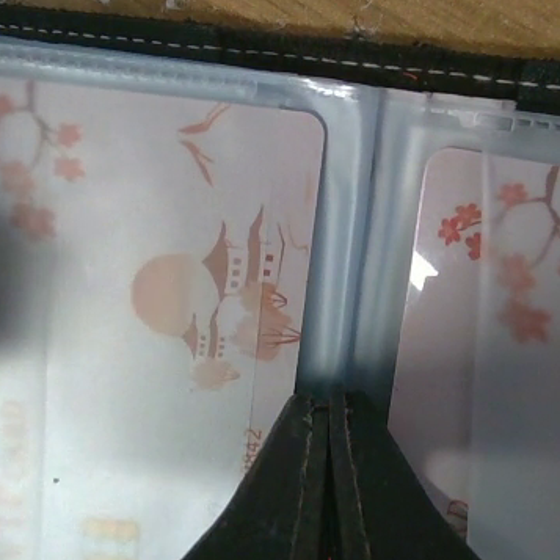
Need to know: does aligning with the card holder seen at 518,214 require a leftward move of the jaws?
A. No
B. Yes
A
